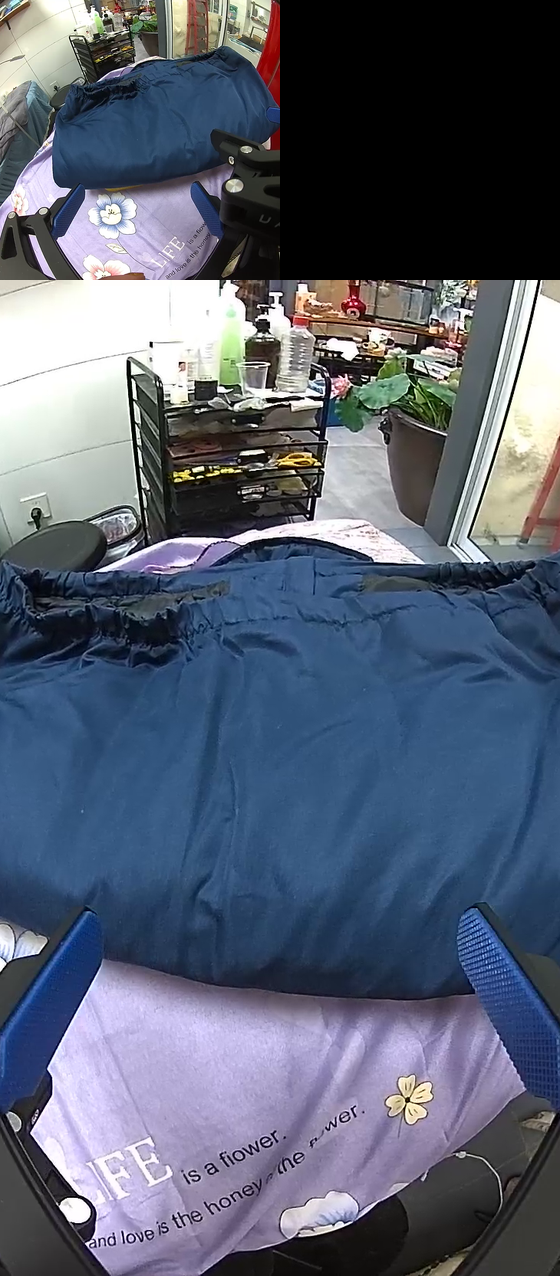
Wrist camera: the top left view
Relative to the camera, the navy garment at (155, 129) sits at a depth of 24 cm.
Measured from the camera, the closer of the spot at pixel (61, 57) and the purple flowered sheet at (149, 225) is the purple flowered sheet at (149, 225).
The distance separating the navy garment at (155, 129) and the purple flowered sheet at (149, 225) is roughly 25 cm.
